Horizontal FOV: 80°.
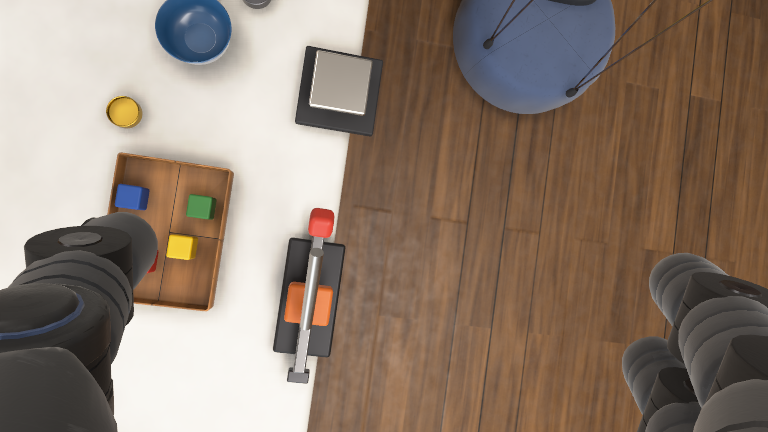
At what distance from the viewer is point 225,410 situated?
788 mm

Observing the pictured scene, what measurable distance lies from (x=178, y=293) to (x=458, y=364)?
3.742 feet

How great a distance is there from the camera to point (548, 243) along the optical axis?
171.2 cm

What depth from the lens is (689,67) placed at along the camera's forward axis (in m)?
1.820

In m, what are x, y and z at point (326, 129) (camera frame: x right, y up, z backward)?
(-0.104, 0.156, -0.827)

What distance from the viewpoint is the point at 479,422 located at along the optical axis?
1.654 meters

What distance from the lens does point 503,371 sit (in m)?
1.673

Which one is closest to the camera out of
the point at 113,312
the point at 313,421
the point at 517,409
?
the point at 113,312

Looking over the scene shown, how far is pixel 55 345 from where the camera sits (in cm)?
8.0

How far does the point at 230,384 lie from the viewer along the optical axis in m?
0.791

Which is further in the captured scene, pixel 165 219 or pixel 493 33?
pixel 493 33

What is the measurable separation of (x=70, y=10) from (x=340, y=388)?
4.274 ft

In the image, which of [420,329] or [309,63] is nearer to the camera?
[309,63]

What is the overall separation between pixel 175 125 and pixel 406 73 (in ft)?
3.391

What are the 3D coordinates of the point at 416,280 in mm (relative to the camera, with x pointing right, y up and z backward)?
(116, -230, -1636)

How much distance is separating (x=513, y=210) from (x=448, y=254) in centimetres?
29.6

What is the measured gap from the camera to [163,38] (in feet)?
2.483

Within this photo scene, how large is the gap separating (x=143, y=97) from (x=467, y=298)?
4.061 feet

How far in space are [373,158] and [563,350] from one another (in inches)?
39.46

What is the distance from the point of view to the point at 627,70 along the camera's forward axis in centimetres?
178.1

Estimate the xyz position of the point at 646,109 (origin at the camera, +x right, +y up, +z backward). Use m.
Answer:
(1.024, 0.416, -1.787)

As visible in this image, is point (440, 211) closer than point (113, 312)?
No

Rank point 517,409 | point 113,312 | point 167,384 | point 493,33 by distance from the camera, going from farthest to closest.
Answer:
point 517,409 > point 493,33 > point 167,384 > point 113,312
